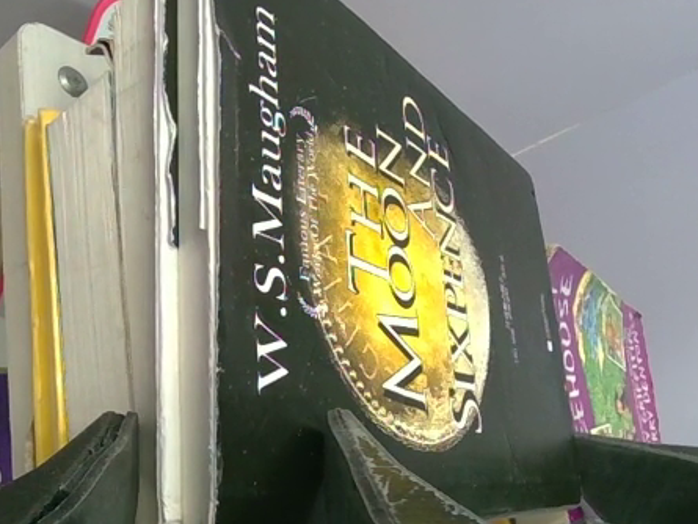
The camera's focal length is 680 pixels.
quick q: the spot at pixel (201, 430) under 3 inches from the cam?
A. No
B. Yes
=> A
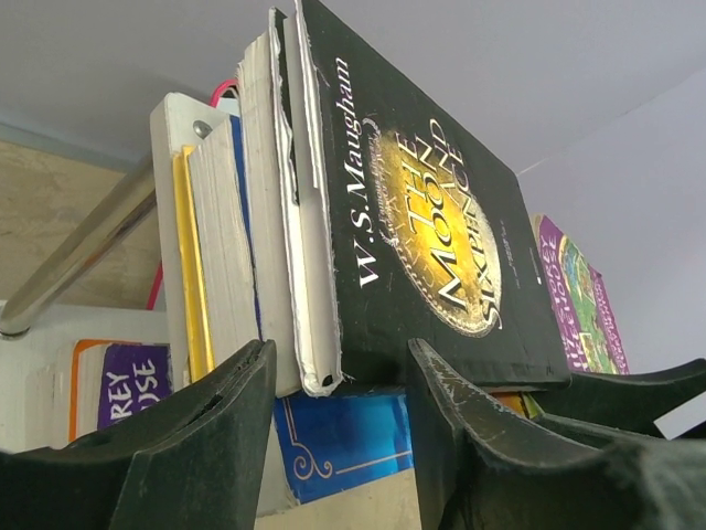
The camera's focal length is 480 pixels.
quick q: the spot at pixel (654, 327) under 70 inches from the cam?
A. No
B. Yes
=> B
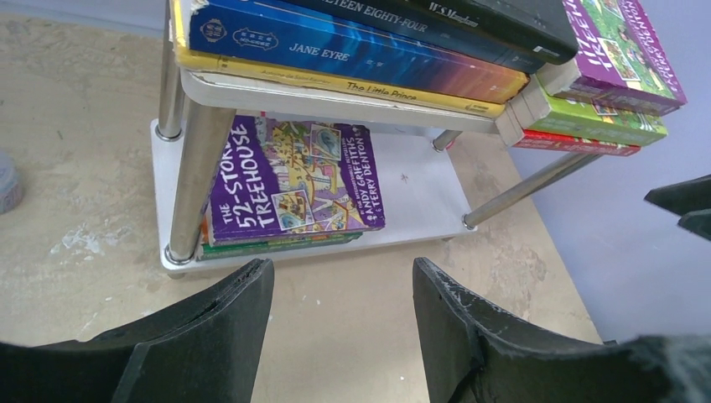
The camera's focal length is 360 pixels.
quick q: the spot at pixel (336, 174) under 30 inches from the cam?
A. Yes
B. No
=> A
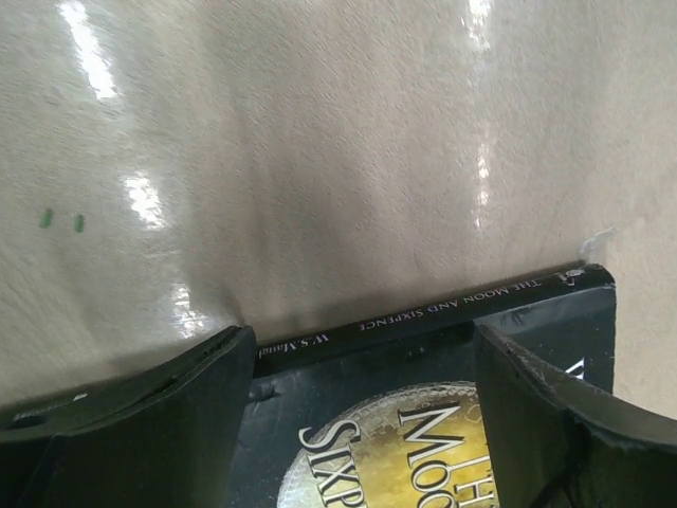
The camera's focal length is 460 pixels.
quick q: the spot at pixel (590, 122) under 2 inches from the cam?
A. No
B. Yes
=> A
